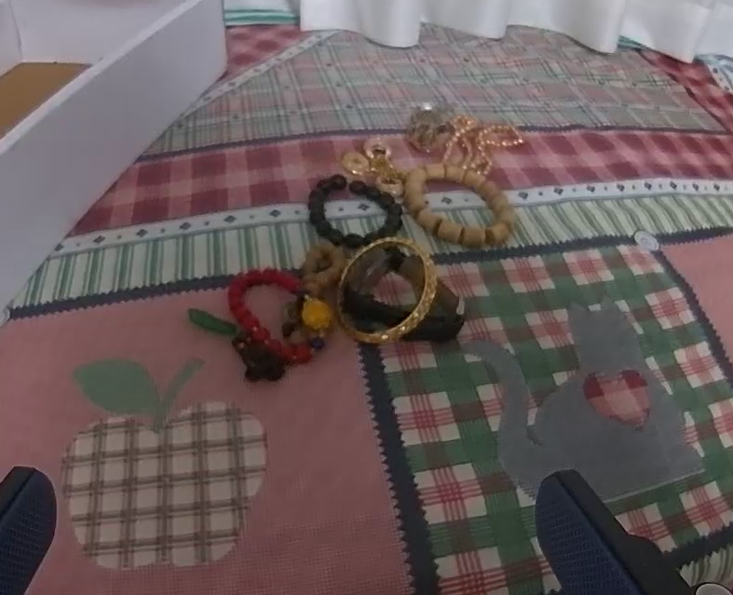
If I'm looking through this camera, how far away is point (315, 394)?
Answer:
0.318 m
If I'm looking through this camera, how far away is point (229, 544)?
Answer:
0.250 m
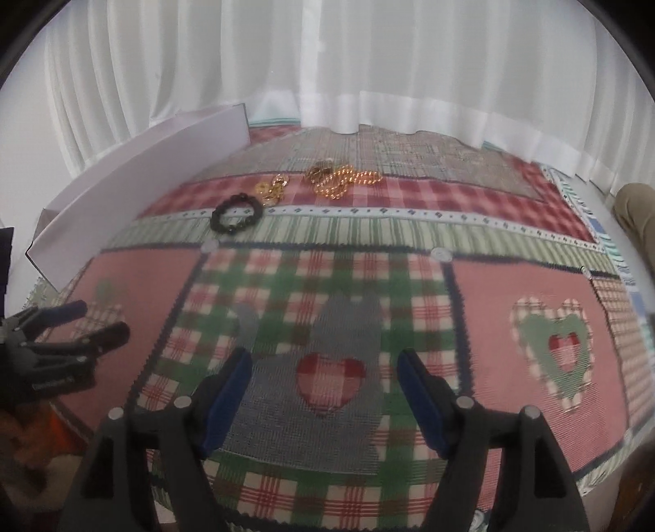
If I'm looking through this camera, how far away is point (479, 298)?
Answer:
0.193 m
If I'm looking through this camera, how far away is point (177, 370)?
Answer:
0.168 m
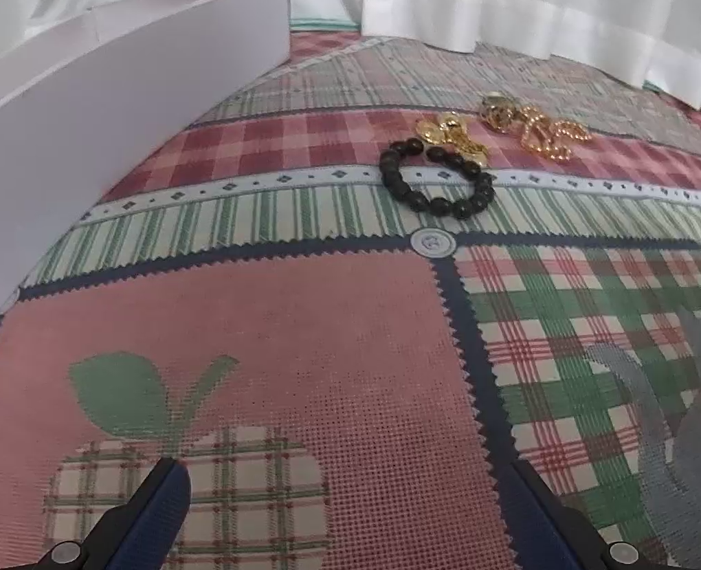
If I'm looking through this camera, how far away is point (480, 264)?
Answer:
0.207 m
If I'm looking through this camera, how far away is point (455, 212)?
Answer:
0.229 m
